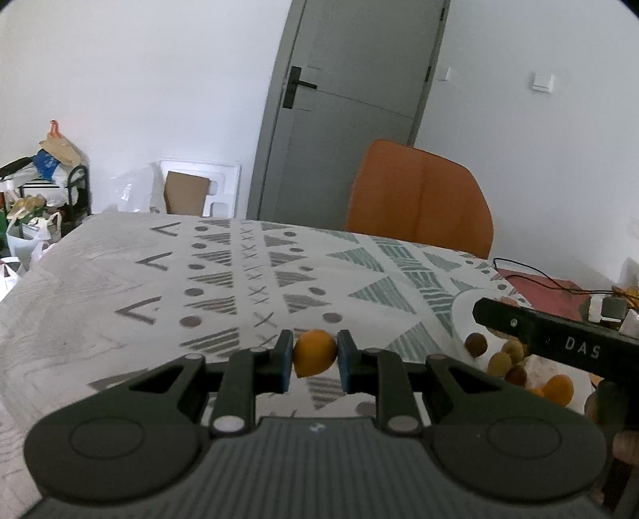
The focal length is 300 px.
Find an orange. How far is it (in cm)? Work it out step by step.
Pixel: (316, 348)
Endpoints: (309, 330), (319, 373)
Apparent size = √((319 - 309)² + (373 - 330)²) = 44 px
True size ≈ 2.0 cm
Distance from the camera = focal length · true size / apparent size = 300 · 2.0 / 44 = 13.6 cm
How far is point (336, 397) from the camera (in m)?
0.21
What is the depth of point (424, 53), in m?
1.33
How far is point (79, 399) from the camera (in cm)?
13.9
